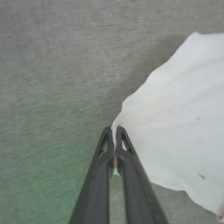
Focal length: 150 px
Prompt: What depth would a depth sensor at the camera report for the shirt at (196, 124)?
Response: Maybe 115 mm.

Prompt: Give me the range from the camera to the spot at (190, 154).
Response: Close to 113 mm.

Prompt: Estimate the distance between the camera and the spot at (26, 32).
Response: 110 mm or so.

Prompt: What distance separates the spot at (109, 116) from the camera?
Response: It's about 114 mm away.

